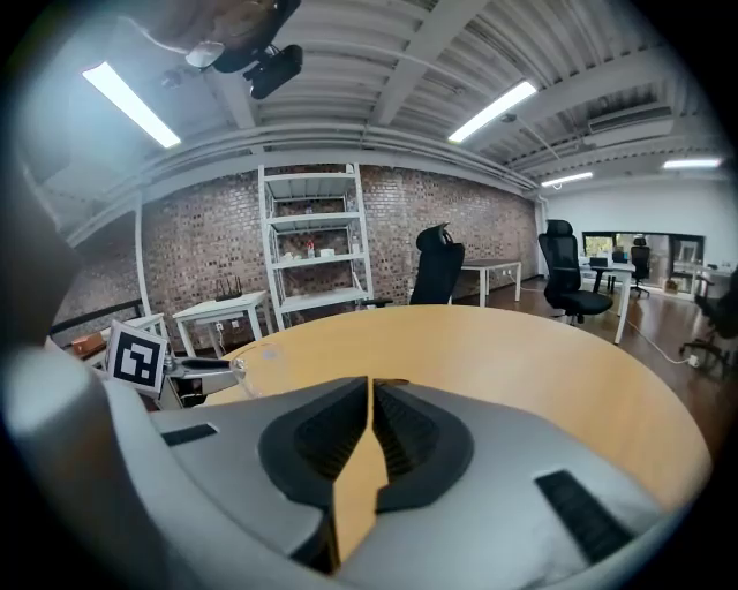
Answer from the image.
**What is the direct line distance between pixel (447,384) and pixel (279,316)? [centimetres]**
158 cm

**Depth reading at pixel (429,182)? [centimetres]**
253 cm

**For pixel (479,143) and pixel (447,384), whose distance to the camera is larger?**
pixel (479,143)

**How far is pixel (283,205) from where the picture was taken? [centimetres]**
194 cm

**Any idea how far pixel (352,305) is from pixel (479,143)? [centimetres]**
338 cm

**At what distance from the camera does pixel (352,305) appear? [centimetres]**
239 cm

